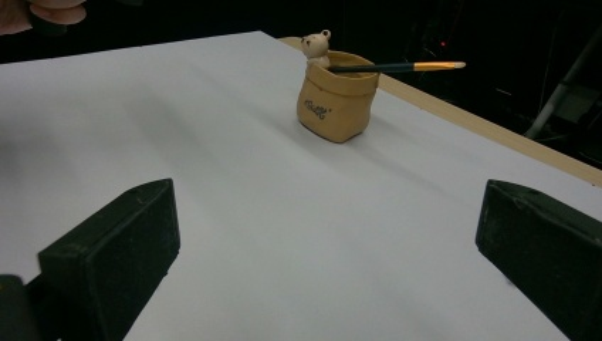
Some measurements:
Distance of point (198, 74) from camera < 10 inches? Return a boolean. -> False
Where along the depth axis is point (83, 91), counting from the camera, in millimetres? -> 390 millimetres
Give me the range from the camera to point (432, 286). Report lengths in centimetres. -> 21.1 centimetres
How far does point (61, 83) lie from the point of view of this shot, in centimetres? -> 40.3 centimetres
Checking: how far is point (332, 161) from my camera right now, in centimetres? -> 31.6 centimetres
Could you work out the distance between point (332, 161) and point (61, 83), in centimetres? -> 37.3 centimetres
